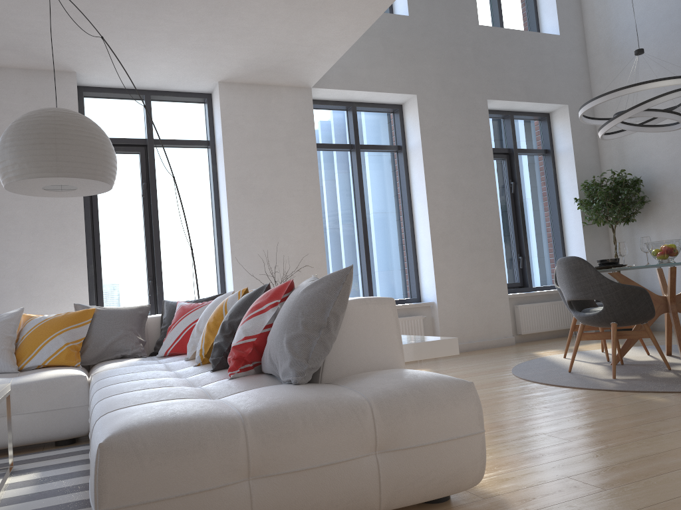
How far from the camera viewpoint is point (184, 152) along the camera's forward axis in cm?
617

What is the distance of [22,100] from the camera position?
5.20 m

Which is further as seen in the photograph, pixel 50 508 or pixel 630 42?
pixel 630 42

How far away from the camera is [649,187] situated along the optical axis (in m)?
7.21

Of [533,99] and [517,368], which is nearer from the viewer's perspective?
[517,368]

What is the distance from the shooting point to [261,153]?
6.01 metres

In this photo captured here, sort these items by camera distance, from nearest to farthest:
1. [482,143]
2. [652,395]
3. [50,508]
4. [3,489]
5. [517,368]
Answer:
[50,508] → [3,489] → [652,395] → [517,368] → [482,143]

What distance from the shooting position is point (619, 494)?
6.46 feet

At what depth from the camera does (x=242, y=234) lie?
5.85 m

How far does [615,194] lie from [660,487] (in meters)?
5.90

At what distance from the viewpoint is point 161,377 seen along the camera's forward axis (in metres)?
2.91

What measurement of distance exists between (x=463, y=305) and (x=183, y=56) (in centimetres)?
397

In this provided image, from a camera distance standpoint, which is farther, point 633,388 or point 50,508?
point 633,388

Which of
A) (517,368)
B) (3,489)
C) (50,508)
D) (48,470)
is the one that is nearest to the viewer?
(50,508)

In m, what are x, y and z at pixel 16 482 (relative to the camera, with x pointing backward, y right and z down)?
(-2.73, -1.50, 1.05)

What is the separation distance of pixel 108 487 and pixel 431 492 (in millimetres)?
997

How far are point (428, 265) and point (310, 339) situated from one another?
187 inches

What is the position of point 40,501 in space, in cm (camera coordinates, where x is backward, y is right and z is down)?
(-240, -122, 101)

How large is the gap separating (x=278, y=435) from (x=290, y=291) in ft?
2.86

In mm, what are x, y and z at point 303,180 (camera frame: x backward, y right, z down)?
(-6166, -386, -782)

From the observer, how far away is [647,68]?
281 inches

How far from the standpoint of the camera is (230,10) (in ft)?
14.9

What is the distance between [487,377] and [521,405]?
119 cm
